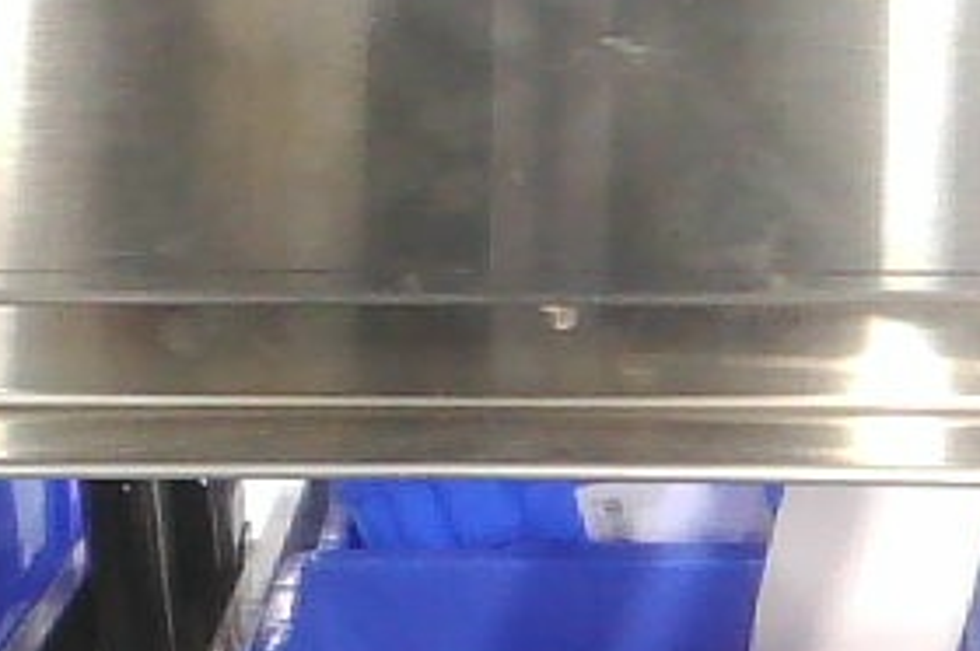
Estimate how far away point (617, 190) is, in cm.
26.9
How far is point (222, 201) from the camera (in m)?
0.272
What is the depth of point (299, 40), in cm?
26.5
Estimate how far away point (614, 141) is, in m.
0.267
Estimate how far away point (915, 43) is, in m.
0.260
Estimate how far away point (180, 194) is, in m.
0.272
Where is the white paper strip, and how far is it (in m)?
(869, 593), 0.842 m
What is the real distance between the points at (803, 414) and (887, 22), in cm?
7.9
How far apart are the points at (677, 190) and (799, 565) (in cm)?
62.9
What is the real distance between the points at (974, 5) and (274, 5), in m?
0.106
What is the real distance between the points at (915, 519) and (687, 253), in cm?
60.2
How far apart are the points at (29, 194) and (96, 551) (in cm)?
102.6
